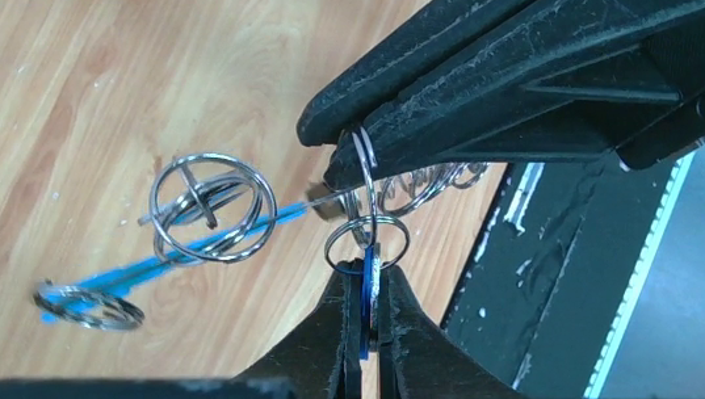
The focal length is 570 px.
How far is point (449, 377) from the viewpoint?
0.252ft

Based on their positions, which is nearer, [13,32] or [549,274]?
[13,32]

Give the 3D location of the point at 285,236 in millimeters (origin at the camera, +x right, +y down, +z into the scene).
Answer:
(-42, 24, 361)

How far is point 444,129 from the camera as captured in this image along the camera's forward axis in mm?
104

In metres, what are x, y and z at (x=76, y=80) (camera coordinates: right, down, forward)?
(-0.161, -0.069, 0.338)

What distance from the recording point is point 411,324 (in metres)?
0.099

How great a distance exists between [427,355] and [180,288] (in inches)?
11.37

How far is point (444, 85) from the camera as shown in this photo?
0.096 m

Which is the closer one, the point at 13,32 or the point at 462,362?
the point at 462,362

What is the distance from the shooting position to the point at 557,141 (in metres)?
0.135

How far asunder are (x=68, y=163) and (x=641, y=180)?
38.1 centimetres

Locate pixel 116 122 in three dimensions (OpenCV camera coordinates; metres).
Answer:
(-0.140, -0.045, 0.342)

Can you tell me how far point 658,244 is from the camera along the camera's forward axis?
1.338 ft

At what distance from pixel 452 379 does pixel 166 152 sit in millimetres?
303

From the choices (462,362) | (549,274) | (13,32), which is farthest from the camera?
(549,274)

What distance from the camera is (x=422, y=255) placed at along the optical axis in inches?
14.88

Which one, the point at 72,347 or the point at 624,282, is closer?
the point at 72,347

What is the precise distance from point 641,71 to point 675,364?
0.371 m

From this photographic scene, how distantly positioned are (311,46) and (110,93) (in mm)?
124

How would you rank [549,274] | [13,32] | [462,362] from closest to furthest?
[462,362]
[13,32]
[549,274]

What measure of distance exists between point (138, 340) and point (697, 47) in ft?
1.069

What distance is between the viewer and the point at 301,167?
1.190 ft

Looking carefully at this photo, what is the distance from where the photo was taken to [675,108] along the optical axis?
0.125 metres
